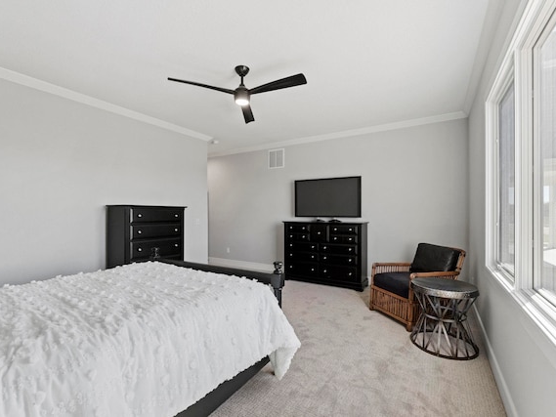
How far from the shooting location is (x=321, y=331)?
2914 mm

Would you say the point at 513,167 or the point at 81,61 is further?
the point at 81,61

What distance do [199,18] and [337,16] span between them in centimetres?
101

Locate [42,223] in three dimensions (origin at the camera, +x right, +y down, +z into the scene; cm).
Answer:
(-261, 16, 322)

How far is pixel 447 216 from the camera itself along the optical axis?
4.15m

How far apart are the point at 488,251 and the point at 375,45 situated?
2144mm

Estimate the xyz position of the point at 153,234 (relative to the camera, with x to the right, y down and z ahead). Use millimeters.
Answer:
(-1635, 350, 3799)

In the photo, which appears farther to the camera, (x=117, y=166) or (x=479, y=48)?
(x=117, y=166)

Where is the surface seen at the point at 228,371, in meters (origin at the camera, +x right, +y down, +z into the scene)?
(-0.28, 0.93, 1.63)

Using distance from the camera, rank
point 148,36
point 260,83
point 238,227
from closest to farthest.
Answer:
1. point 148,36
2. point 260,83
3. point 238,227

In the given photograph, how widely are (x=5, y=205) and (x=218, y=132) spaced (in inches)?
118

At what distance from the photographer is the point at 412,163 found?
441 cm

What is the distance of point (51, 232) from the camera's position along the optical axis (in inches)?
129

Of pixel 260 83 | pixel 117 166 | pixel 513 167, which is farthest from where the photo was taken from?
pixel 117 166

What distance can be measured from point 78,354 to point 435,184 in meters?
4.54

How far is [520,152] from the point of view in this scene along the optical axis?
1.75m

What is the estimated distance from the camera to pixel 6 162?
9.80 ft

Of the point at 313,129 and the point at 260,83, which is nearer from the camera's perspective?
the point at 260,83

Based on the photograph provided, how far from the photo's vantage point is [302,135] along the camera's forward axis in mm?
5201

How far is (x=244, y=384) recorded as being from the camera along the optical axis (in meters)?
2.03

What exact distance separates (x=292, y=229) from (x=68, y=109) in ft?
11.6

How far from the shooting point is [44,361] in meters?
1.06

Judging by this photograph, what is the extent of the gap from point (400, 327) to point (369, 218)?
2113 mm
